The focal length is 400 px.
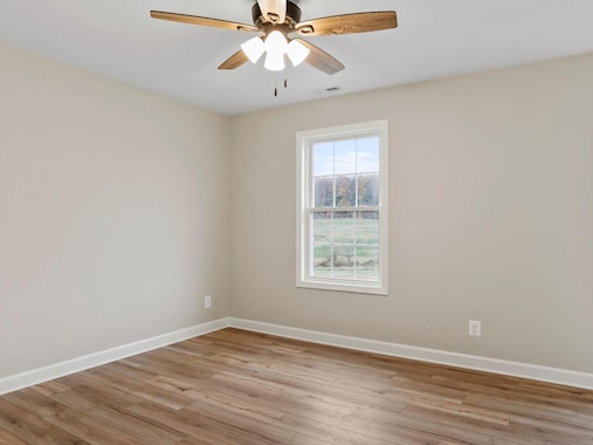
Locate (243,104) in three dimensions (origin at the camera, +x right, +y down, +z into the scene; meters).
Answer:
(-0.59, -1.32, 4.54)

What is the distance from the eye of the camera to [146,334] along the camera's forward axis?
4.03 m

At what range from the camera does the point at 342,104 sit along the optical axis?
4176 millimetres

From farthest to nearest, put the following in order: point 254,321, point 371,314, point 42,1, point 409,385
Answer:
point 254,321
point 371,314
point 409,385
point 42,1

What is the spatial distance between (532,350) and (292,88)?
3194 millimetres

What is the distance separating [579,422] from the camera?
244 cm

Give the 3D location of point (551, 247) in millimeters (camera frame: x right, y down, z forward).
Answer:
(2063, 206, 3137)

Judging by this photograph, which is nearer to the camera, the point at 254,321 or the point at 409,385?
the point at 409,385

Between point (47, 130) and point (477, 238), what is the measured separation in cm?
372

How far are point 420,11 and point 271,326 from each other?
3.46 m

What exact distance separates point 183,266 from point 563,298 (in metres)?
3.65

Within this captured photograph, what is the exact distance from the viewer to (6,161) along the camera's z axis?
3042mm

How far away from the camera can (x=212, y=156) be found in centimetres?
479

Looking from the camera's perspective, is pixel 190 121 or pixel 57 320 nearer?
pixel 57 320

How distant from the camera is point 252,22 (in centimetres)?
273

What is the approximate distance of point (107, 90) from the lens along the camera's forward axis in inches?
146

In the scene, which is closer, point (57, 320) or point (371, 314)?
point (57, 320)

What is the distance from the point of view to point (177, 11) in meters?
2.60

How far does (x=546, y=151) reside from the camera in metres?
3.16

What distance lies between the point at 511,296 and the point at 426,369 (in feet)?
3.14

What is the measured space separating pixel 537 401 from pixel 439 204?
1.74 meters

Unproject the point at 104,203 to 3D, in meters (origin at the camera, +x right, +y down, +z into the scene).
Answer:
(-1.75, -0.17, 3.67)

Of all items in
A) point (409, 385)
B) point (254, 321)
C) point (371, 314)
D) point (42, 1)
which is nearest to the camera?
point (42, 1)
